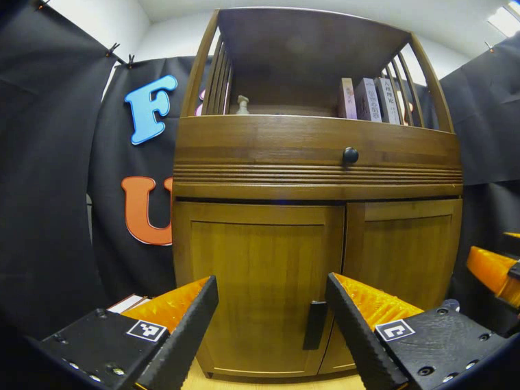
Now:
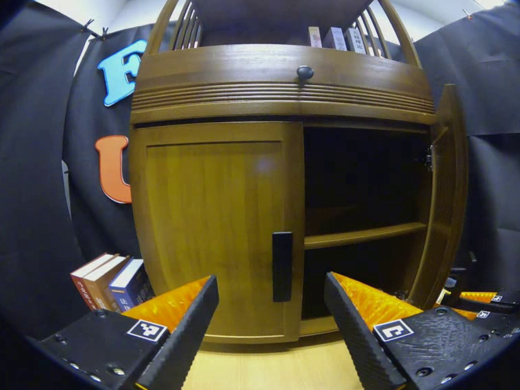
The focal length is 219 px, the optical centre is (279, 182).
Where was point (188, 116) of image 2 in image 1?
[234, 197]
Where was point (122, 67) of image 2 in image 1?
[150, 104]
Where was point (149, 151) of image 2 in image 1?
[193, 226]
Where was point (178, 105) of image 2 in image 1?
[223, 184]
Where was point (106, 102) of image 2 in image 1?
[133, 140]
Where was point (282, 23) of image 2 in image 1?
[313, 69]
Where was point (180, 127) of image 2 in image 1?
[226, 206]
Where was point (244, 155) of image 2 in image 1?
[289, 237]
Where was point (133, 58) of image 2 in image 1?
[162, 95]
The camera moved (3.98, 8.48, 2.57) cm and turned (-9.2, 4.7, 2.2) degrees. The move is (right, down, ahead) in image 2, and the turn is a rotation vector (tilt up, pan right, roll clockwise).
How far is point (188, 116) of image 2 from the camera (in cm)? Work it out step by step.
Match in image 1: (234, 197)
Lens distortion: too large to triangulate
Estimated depth ≈ 28.3 cm
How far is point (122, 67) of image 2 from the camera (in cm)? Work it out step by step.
Match in image 1: (150, 104)
Lens distortion: too large to triangulate
Estimated depth ≈ 64.4 cm
